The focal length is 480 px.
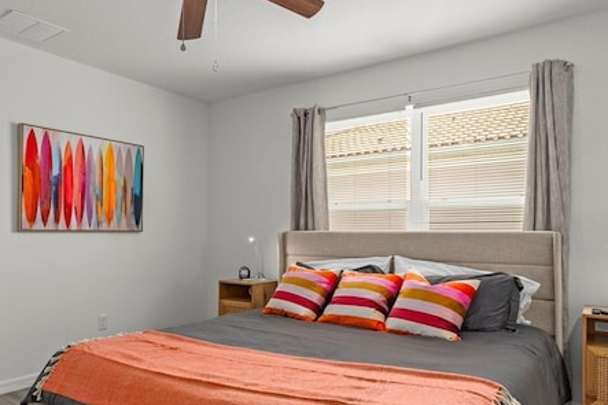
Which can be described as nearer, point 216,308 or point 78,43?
point 78,43

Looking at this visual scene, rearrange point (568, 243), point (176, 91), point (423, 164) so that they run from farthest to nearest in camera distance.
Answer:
point (176, 91), point (423, 164), point (568, 243)

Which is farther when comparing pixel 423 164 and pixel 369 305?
pixel 423 164

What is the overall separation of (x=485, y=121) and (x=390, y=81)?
0.86 metres

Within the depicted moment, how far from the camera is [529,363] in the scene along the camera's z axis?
7.48ft

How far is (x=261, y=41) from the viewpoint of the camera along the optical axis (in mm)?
3655

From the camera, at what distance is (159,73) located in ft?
14.3

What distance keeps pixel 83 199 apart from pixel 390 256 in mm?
2590

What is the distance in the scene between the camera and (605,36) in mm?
3204

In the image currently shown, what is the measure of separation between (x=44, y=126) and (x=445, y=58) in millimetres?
3180

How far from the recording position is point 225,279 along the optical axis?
4.74 m

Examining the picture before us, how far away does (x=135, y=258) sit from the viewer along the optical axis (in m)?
4.44

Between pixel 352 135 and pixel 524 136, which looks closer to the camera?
pixel 524 136

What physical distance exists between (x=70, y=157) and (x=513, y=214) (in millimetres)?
3477

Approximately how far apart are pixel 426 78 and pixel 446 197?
3.11ft

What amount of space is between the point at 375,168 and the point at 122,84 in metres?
2.42

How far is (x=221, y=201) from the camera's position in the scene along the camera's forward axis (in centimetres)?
513

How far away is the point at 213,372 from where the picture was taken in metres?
1.92

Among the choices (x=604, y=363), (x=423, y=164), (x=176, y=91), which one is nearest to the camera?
(x=604, y=363)

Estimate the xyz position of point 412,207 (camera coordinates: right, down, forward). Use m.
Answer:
(0.87, 0.05, 3.92)

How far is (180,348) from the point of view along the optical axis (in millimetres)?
2344

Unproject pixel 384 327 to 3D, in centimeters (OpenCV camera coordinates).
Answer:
(48, 75, 286)

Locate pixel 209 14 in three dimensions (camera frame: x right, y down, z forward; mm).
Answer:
(-621, -1218, 3189)
